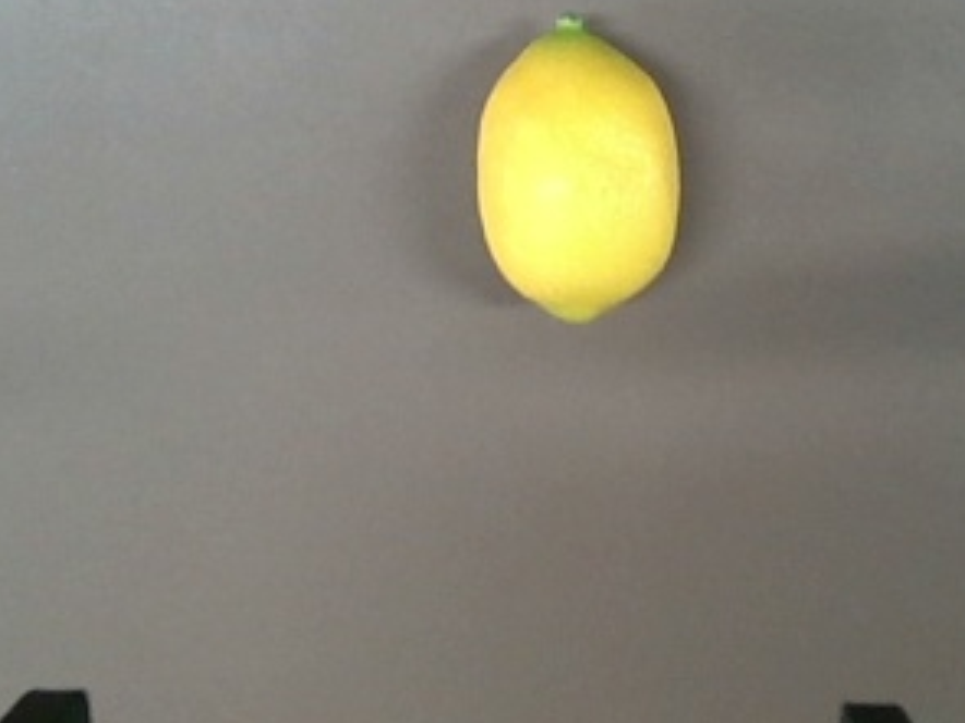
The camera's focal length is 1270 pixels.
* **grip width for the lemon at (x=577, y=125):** 6.0 centimetres
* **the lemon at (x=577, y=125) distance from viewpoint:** 37.2 centimetres
